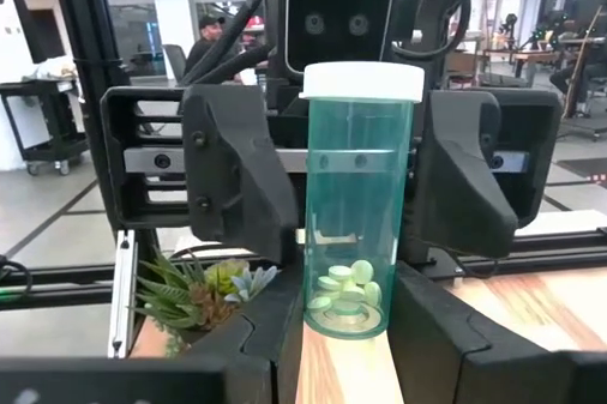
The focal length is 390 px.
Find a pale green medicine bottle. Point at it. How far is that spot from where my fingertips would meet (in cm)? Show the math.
Where the fingertips would meet: at (342, 279), depth ≈ 10.9 cm
Pale green medicine bottle: at (364, 94), depth ≈ 8.1 cm
Forward = object depth − fingertip depth = 8.1 − 10.9 = -2.8 cm
Right of the fingertips ≈ 0.2 cm
Down from the fingertips ≈ -4.3 cm
Straight-line distance = √(forward² + right² + down²) = √((-2.8)² + 0.2² + (-4.3)²) = 5.1 cm
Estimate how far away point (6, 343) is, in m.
1.625
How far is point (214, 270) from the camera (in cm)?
41.7
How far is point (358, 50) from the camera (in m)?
0.169
